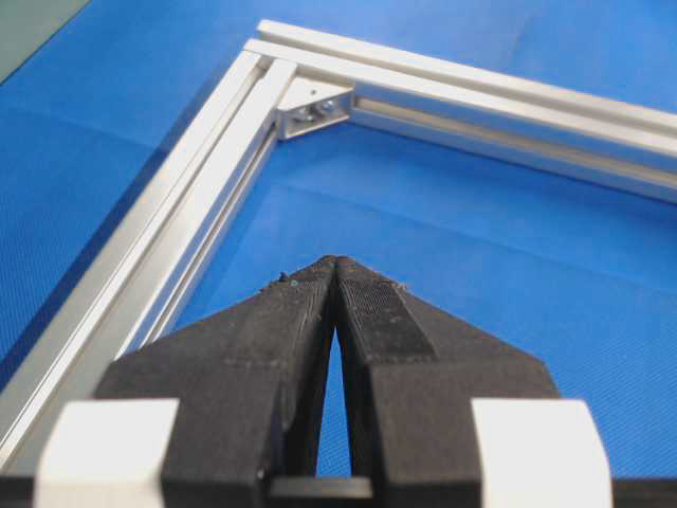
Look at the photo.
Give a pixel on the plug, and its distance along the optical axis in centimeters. I can't answer that: there isn't a plug in the photo.
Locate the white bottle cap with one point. This image doesn't seem to have a white bottle cap in it.
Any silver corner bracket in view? yes
